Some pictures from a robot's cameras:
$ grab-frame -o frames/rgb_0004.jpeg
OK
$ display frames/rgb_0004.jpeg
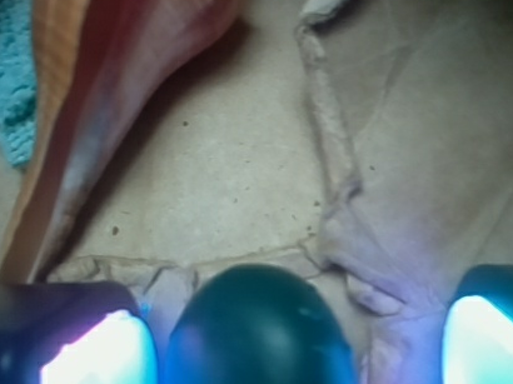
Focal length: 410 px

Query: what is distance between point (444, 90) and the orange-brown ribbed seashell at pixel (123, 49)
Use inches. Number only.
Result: 2.2
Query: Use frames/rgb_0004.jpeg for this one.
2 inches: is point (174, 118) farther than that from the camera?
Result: Yes
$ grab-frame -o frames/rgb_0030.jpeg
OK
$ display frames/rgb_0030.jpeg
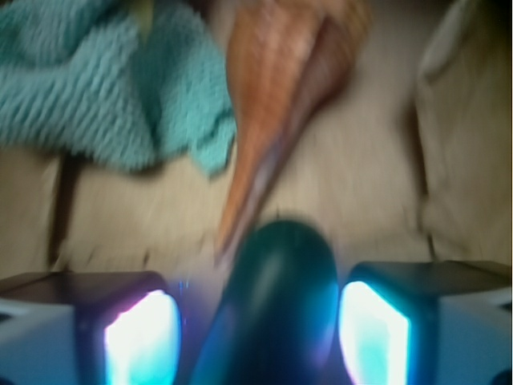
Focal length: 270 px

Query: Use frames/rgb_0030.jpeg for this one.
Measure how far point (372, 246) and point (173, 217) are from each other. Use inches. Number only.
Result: 2.1
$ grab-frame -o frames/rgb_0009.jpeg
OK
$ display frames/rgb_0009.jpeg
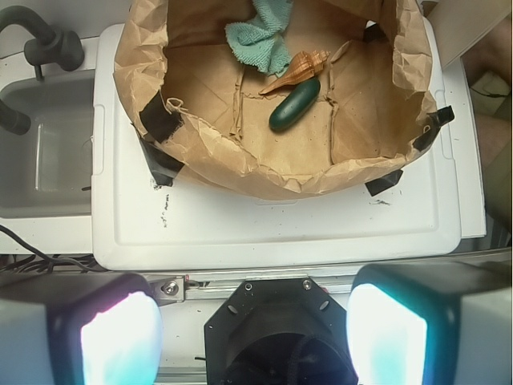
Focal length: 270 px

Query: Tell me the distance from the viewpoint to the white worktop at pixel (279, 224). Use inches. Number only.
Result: 11.2
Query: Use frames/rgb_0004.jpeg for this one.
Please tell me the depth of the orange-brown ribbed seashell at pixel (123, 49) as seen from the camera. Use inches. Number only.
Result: 2.4
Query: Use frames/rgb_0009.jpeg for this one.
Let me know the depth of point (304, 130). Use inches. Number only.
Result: 11.6
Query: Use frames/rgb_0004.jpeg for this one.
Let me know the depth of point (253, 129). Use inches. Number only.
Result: 2.9
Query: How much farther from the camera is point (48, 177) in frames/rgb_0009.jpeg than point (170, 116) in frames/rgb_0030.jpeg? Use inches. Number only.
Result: 9.0
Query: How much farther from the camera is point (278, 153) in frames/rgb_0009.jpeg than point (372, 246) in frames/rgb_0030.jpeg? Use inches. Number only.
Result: 9.0
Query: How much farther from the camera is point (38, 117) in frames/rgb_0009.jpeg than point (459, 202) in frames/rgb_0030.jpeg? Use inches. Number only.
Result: 9.7
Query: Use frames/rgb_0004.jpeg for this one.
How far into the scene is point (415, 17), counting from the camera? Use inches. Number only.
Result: 3.0
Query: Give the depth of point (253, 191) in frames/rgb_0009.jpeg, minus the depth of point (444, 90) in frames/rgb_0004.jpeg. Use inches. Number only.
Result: 4.3
